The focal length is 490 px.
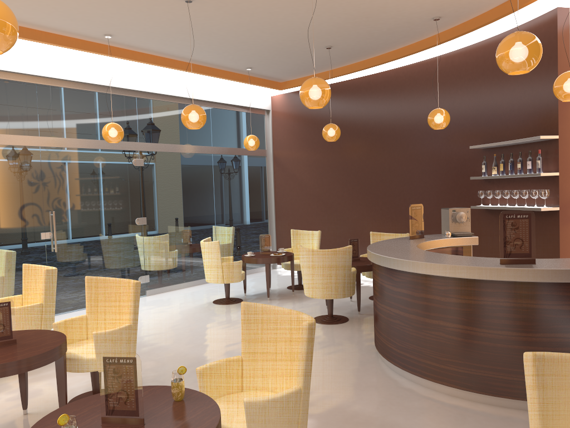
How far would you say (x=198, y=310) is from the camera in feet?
24.2

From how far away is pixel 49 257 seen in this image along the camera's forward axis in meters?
7.27

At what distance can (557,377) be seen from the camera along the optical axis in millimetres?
2072

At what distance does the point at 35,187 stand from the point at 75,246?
3.44ft

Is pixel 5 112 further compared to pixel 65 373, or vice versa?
pixel 5 112

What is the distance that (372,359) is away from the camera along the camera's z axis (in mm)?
4975

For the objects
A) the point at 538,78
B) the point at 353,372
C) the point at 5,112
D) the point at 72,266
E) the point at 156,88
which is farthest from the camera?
the point at 156,88

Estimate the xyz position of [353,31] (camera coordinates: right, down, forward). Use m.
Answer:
(1.00, -2.65, 7.17)

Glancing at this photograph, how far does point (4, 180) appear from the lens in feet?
22.3

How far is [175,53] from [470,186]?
5096 mm

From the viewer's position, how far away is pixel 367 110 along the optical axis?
915cm

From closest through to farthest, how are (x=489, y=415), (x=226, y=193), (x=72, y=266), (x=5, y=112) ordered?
(x=489, y=415)
(x=5, y=112)
(x=72, y=266)
(x=226, y=193)

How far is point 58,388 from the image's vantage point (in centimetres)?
362

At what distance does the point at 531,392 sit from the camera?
2.05 meters

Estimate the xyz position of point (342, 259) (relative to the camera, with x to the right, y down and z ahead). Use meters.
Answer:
(0.71, 0.57, 6.15)

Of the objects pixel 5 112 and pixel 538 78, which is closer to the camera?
pixel 538 78

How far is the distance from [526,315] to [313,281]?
2962 millimetres

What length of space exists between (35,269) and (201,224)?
408cm

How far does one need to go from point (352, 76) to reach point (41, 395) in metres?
7.48

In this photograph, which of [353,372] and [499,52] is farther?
[353,372]

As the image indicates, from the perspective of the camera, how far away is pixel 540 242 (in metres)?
6.35

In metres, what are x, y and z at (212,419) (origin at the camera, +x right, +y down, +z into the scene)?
(-0.34, 0.96, 2.30)

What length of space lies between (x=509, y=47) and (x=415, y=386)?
2806 millimetres
